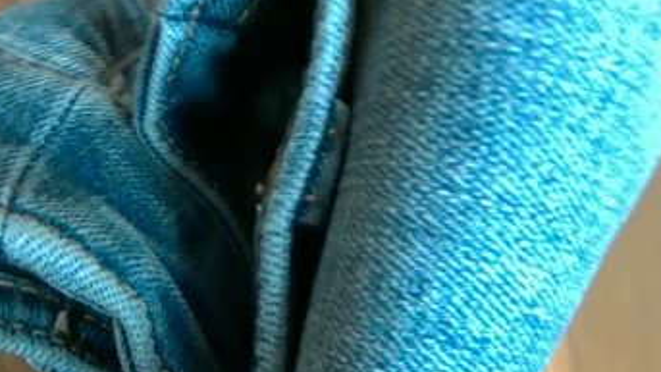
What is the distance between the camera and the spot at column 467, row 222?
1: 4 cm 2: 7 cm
2
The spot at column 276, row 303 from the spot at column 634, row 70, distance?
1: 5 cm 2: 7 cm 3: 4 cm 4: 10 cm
1
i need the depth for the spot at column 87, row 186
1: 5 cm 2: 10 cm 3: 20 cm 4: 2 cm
2
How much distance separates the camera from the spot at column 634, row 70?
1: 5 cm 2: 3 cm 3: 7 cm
3
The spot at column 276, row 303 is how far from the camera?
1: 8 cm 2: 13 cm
1
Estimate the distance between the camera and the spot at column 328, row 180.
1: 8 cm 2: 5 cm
1
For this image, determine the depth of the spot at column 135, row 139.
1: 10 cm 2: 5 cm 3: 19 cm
1
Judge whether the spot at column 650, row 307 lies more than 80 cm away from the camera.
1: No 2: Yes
1
